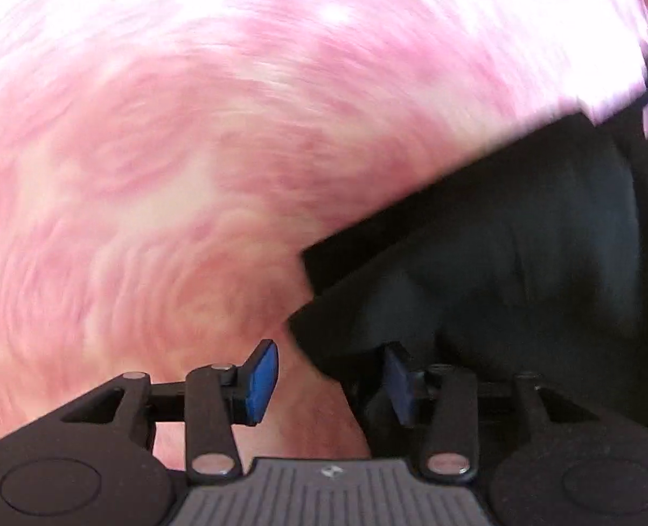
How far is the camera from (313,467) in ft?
0.201

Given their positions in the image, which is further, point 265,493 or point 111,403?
point 111,403

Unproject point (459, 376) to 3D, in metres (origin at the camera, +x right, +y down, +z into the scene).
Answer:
(0.035, 0.030, 0.099)

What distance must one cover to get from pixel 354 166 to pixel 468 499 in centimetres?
21.4

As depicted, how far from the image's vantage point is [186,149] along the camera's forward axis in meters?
0.241

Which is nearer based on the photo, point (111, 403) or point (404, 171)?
point (111, 403)

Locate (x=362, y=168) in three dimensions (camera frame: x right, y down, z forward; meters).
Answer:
(0.023, -0.058, 0.241)

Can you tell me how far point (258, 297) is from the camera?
226 mm

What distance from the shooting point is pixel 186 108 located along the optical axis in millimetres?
248

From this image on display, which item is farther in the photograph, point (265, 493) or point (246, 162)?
point (246, 162)

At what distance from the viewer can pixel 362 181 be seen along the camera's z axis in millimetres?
240

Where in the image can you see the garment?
[528, 258]

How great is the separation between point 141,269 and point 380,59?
212mm

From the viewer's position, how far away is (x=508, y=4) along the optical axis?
0.889ft

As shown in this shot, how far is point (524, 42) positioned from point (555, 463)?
325mm

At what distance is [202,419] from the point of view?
0.258ft

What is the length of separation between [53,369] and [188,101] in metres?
0.200

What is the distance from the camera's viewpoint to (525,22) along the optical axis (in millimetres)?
267
